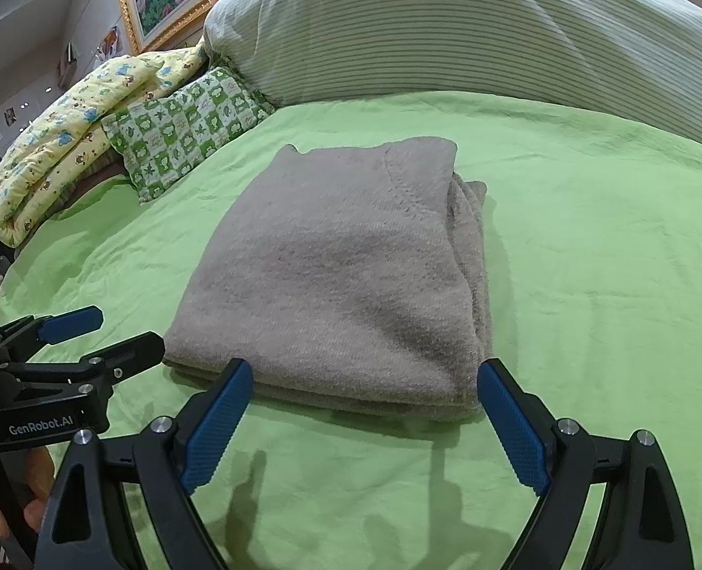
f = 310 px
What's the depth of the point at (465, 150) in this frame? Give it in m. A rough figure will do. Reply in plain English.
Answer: I'd estimate 0.35 m.
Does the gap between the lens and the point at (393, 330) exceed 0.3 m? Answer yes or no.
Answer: no
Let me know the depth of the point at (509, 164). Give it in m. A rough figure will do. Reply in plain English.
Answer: The depth is 0.31 m.
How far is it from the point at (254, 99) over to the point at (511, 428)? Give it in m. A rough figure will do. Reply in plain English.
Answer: Roughly 0.71 m.
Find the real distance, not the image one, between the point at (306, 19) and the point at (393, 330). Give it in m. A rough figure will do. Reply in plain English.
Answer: It's about 0.56 m.
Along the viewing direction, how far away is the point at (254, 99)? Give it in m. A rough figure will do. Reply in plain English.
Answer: 0.56 m from the camera.
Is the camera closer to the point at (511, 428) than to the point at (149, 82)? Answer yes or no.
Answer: yes
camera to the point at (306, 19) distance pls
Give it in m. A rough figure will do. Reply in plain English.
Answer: About 0.40 m.
